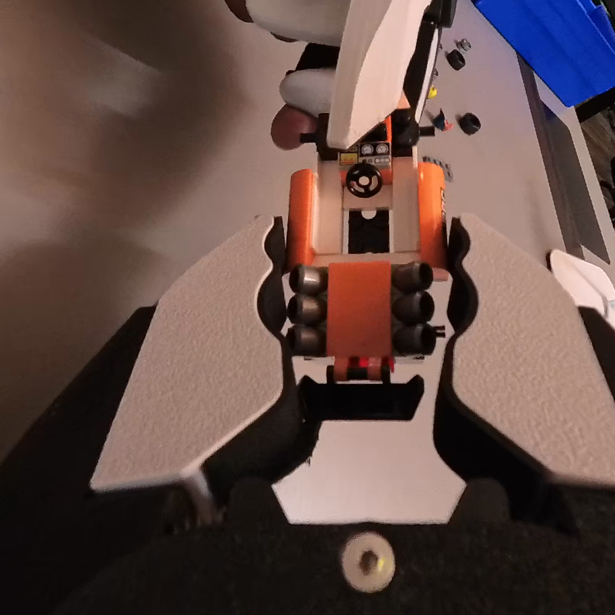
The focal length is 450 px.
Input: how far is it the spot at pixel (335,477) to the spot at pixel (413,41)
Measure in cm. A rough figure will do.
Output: Around 18 cm, point to point.
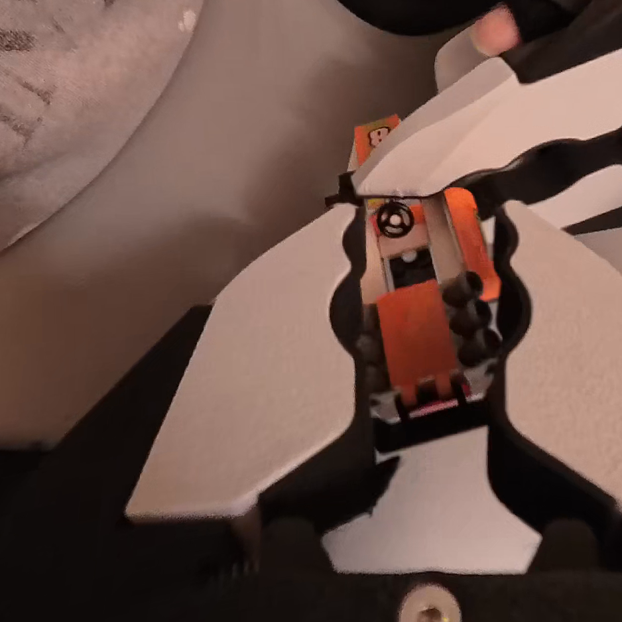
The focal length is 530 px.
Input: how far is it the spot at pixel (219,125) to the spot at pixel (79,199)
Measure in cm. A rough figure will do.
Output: Around 7 cm, point to point.
